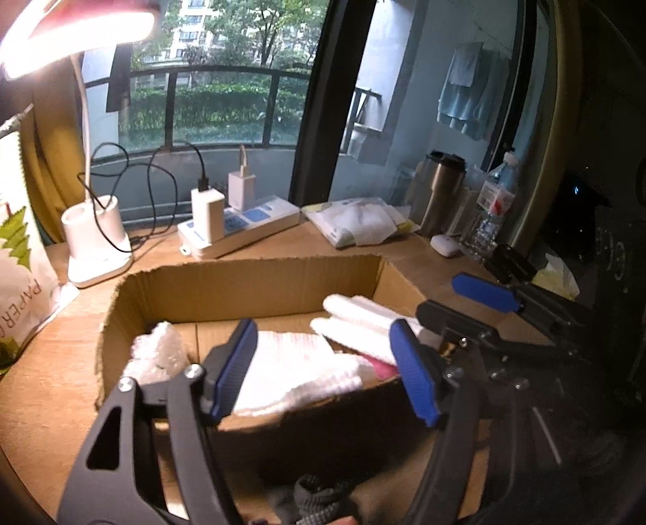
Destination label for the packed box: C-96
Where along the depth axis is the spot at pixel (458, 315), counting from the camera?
Close to 127 mm.

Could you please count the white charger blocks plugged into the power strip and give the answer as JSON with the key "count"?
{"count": 2}

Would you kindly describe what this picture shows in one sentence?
An open cardboard box holding white cloth-like items sits on a wooden table by a window, with black gripper parts with blue tips in the foreground.

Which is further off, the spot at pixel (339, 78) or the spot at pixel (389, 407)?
The spot at pixel (339, 78) is the more distant one.

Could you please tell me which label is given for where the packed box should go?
The packed box should go to C-96.

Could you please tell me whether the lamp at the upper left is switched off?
No, it is lit.

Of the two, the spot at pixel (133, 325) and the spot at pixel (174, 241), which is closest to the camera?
The spot at pixel (133, 325) is closest.

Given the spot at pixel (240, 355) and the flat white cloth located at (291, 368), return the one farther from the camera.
It would be the flat white cloth located at (291, 368).

